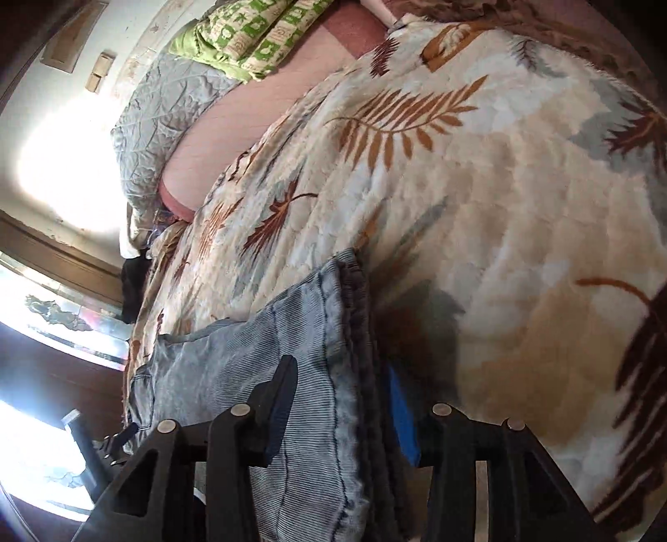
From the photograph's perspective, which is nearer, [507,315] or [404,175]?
[507,315]

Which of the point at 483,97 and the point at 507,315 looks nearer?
the point at 507,315

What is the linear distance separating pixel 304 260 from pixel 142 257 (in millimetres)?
1002

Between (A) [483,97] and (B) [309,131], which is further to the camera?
(B) [309,131]

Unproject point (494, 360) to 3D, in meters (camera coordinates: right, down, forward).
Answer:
(0.064, 0.027, 0.089)

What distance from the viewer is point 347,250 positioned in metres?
0.149

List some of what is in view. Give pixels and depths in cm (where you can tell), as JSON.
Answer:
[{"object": "green patterned pillow", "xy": [246, 33]}, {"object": "grey quilt", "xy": [166, 121], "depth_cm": 42.3}, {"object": "blanket", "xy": [479, 208], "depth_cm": 11.7}]

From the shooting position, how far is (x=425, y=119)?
0.554 feet

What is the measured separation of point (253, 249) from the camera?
0.280 meters

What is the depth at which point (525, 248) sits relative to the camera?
93mm

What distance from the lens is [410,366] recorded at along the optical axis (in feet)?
0.375

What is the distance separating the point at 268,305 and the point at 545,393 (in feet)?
0.567

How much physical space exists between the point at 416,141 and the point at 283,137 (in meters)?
0.292

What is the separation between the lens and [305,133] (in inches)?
11.96

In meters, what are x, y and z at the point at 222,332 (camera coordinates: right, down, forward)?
(-0.111, 0.037, 0.228)

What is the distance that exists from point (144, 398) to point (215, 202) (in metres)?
0.438

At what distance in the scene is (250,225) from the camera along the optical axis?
1.012 ft

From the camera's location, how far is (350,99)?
25.3 centimetres
